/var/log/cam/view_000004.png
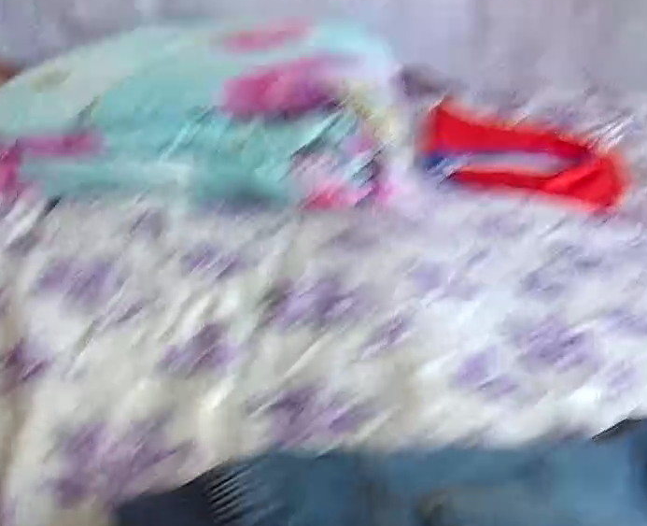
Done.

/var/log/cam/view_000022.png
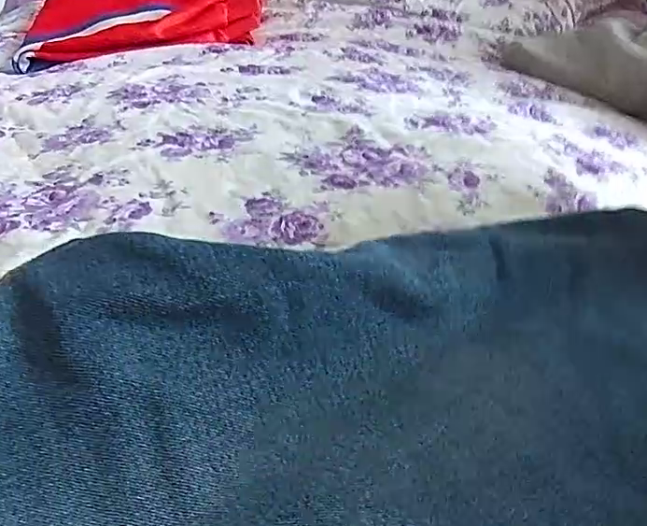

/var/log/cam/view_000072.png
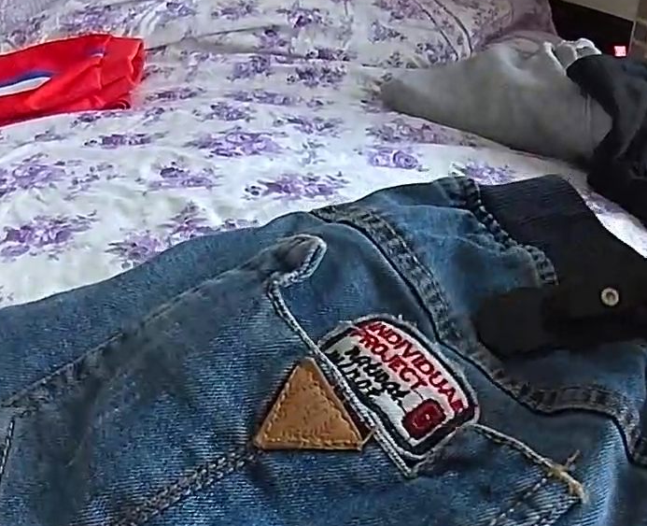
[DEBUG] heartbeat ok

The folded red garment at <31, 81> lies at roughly 497 mm from the camera.
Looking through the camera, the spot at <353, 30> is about 695 mm away.
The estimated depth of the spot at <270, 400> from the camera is 117 mm.
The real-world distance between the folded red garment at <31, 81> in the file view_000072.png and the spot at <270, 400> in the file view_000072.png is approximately 516 mm.
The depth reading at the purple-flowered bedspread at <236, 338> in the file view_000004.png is 312 mm.
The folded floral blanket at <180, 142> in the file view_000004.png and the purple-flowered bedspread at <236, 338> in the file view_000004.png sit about 231 mm from each other.
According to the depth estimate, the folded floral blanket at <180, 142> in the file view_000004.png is 475 mm from the camera.
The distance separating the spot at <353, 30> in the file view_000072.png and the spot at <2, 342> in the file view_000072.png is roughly 654 mm.
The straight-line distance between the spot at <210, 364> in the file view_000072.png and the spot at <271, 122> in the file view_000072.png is 382 mm.
